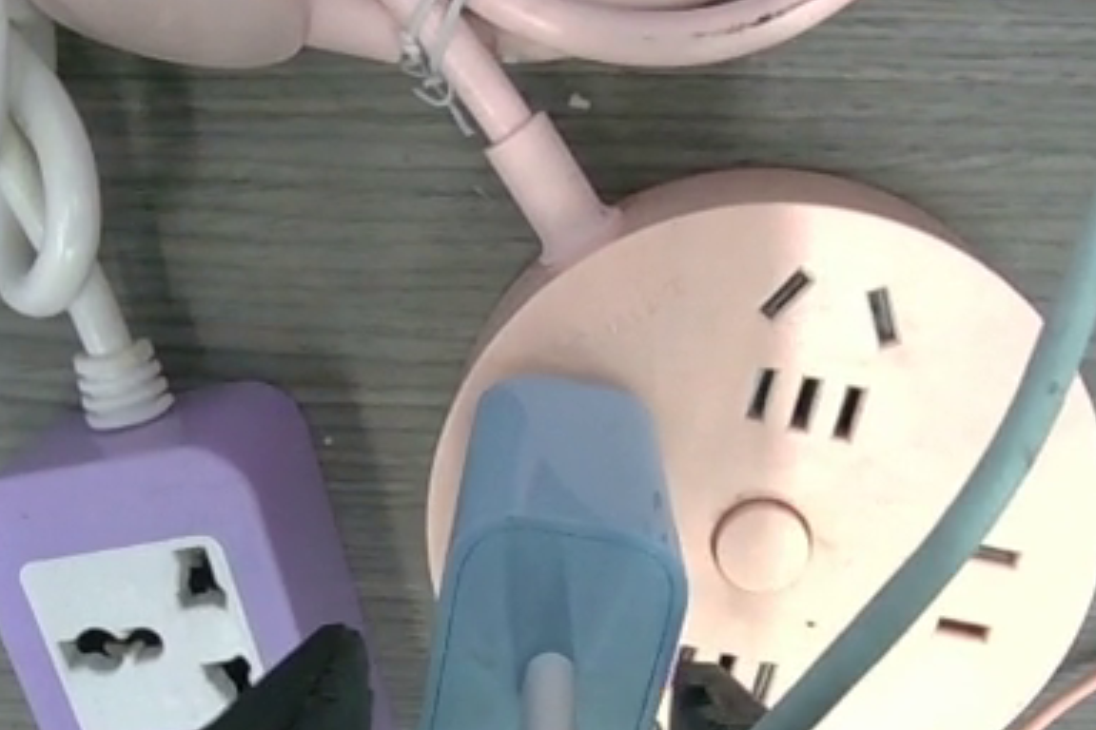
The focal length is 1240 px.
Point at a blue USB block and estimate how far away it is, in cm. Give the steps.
Pixel: (566, 577)
Edges: (444, 583), (677, 627)
Size in the image = √((677 − 444)² + (627 − 583)²) = 237 px
Actual size ≈ 2.6 cm
Distance = focal length × actual size / size in the image = 1240 × 2.6 / 237 = 13.6 cm
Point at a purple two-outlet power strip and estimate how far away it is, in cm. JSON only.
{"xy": [155, 543], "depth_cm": 18.8}
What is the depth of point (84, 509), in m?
0.186
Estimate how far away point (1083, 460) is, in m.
0.174
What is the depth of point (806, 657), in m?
0.190
